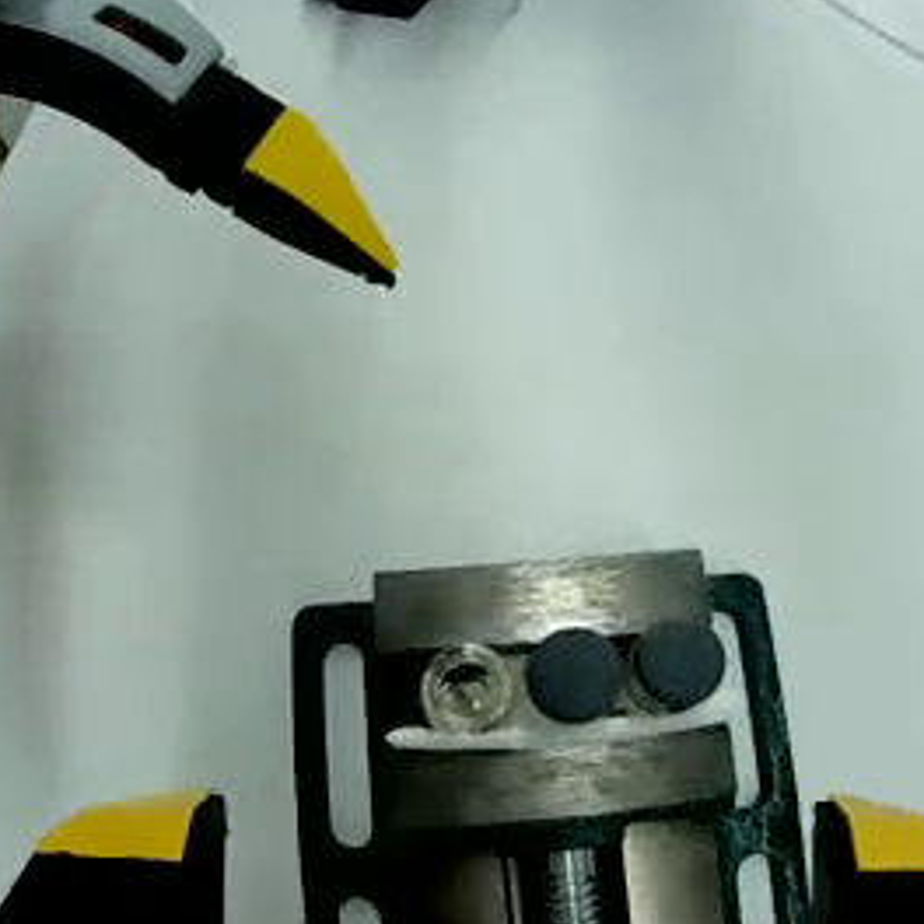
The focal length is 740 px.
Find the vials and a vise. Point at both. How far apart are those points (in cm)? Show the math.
Vials: at (565, 680), depth ≈ 13.9 cm
Vise: at (516, 796), depth ≈ 14.8 cm
Gap in the image plane ≈ 3.1 cm
Depth gap = 14.8 − 13.9 = 0.9 cm
Distance = √(gap in the image plane² + depth gap²) = √(3.1² + 0.9²) = 3.2 cm
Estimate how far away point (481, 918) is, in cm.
15.2
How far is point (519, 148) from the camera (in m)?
0.30
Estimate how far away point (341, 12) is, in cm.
35.3
